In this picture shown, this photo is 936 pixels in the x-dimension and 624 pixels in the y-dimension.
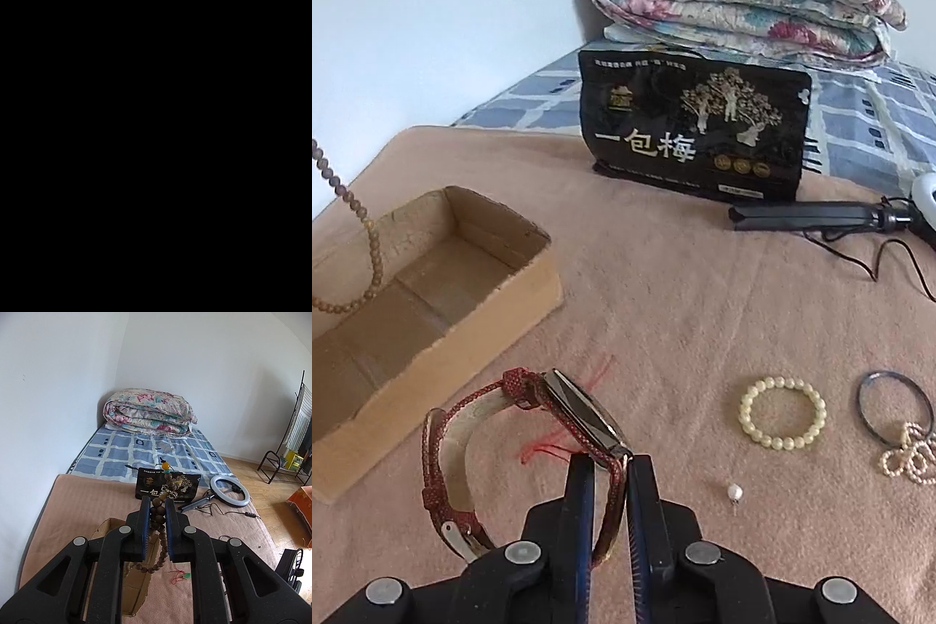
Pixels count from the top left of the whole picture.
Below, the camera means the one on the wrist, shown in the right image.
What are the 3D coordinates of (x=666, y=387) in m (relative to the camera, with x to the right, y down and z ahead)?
(0.030, 0.052, 0.309)

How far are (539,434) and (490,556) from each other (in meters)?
0.220

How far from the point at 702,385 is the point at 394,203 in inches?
17.04

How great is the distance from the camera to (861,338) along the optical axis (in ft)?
1.087

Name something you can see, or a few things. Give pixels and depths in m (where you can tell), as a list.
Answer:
- loose pearl (733, 490): 0.249 m
- cardboard box (469, 323): 0.277 m
- pink blanket (817, 528): 0.231 m
- red-strap watch (526, 433): 0.287 m
- cream bead bracelet (783, 411)

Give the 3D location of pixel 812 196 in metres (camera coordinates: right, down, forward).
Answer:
(0.210, -0.131, 0.457)

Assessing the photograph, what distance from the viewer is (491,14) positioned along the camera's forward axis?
2.304 feet

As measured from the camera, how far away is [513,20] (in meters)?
0.768

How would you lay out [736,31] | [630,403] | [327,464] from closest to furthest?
1. [327,464]
2. [630,403]
3. [736,31]

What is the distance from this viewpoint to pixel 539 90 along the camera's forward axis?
0.781 metres

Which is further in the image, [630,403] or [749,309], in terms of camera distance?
[749,309]

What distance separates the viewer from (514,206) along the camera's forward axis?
0.470 metres

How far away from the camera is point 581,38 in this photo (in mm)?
1020

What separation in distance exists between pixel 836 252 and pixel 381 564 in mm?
460

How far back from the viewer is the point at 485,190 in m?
0.496

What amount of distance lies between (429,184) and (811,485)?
0.531m

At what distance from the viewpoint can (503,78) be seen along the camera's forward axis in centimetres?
80.9

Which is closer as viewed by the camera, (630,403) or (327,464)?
(327,464)
